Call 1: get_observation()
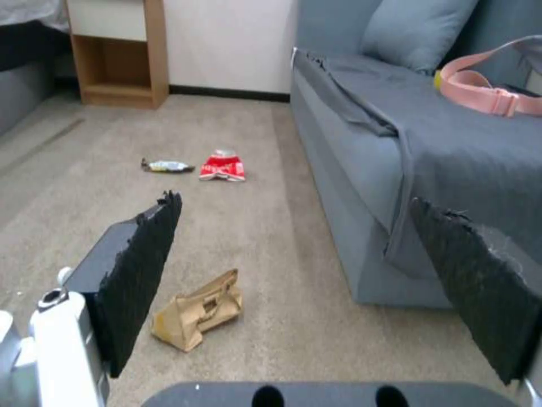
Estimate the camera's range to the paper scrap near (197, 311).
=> It's roughly 53 centimetres from the lens.
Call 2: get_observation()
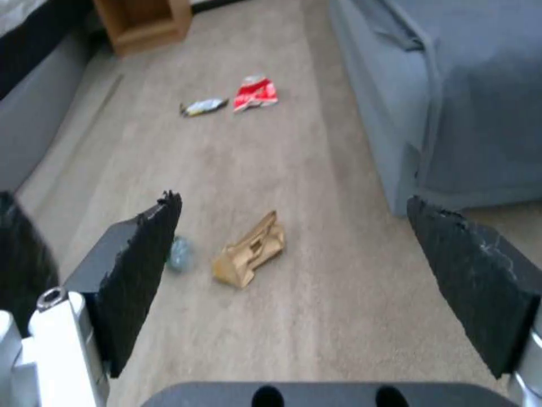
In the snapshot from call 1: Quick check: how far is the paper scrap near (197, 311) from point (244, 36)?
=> 157 centimetres
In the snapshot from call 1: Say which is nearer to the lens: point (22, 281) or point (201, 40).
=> Looks like point (22, 281).
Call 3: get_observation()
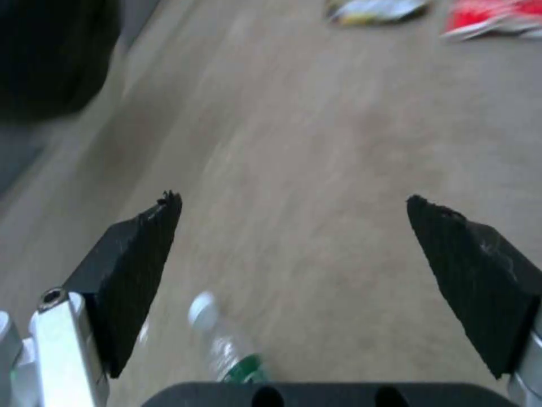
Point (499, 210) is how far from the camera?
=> 30 centimetres or so.
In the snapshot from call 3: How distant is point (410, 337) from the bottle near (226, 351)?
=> About 20 centimetres, straight-line.
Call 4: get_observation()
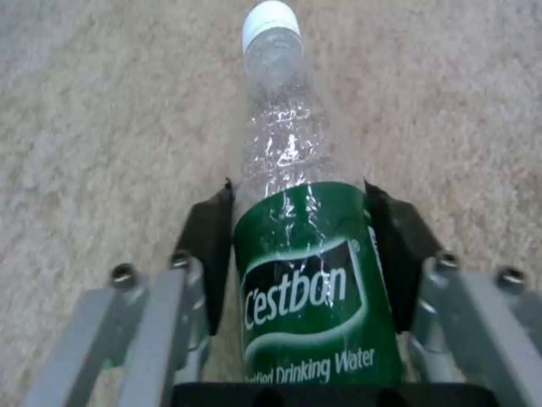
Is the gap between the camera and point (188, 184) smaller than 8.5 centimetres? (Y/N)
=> N
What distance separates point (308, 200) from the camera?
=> It's about 9 centimetres away.
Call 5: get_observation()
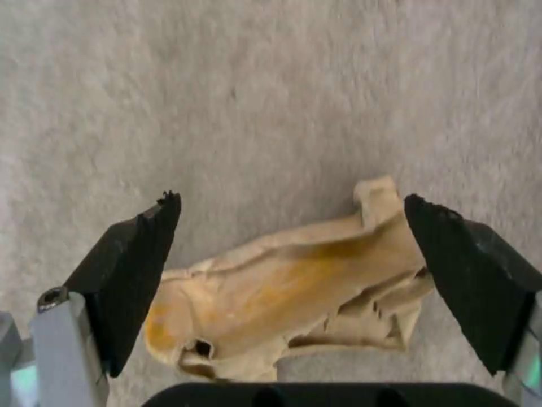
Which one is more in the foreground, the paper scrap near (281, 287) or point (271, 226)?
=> The paper scrap near (281, 287) is closer.
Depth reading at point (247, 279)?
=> I'd say 18 centimetres.
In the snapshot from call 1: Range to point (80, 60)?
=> Approximately 147 centimetres.
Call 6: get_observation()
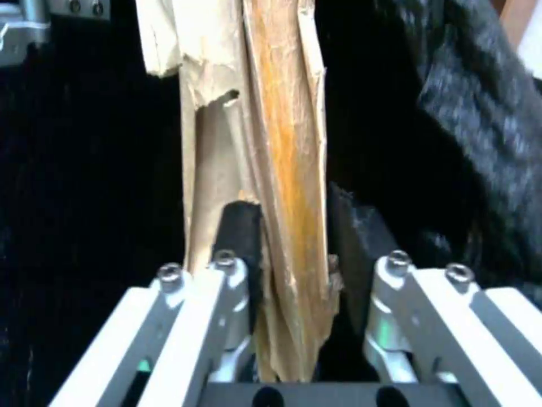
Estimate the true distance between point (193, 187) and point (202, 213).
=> 1 centimetre or so.
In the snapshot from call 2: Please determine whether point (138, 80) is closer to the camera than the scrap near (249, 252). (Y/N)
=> N
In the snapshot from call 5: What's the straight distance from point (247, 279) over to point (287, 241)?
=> About 3 centimetres apart.
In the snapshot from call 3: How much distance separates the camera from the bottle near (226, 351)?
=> Looks like 32 centimetres.
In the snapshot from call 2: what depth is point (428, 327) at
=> 50 centimetres from the camera.
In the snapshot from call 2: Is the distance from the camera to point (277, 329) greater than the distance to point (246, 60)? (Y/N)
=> N
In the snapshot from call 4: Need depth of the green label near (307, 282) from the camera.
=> Roughly 8 centimetres.
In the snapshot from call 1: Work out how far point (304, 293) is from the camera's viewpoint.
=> Maybe 64 centimetres.
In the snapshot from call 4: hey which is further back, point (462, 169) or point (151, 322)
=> Point (462, 169) is further away.
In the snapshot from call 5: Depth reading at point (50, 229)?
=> Approximately 22 centimetres.
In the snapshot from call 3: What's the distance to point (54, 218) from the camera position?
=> The depth is 52 centimetres.
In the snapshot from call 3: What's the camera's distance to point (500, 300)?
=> Depth: 7 centimetres.
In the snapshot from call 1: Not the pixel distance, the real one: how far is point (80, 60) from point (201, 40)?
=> approx 68 centimetres
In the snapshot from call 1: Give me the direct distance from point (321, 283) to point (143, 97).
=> That's roughly 137 centimetres.
